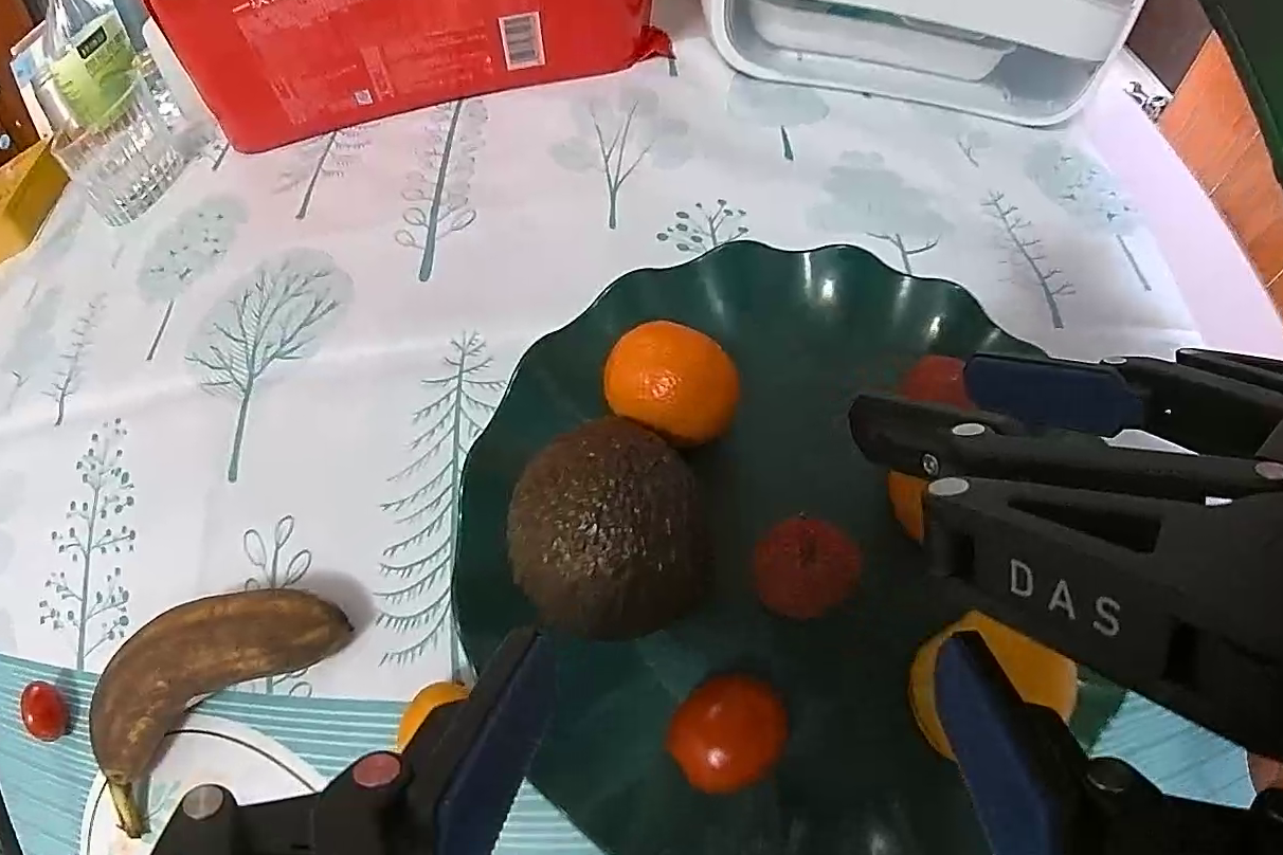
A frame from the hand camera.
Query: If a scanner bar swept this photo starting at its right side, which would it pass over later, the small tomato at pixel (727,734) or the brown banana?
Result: The brown banana.
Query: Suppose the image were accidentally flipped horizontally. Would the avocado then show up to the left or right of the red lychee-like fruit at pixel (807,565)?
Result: Right.
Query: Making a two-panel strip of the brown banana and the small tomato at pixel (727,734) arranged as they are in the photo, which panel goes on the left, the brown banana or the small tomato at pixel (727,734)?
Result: The brown banana.
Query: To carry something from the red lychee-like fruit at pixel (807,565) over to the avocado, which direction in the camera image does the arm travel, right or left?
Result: Left.
